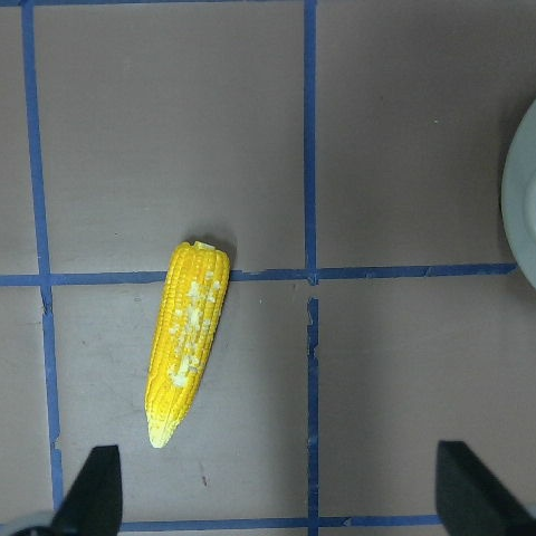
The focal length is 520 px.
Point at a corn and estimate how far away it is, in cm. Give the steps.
Pixel: (198, 276)
Endpoints: (155, 447), (206, 244)
Span in the image = sqrt((206 - 155)^2 + (447 - 244)^2) = 209 px
True span ≈ 18.4 cm
Depth = focal length * true span / span in the image = 520 * 18.4 / 209 = 45.8 cm
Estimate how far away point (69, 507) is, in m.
0.11
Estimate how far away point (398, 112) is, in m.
0.45
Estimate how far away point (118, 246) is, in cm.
46.2
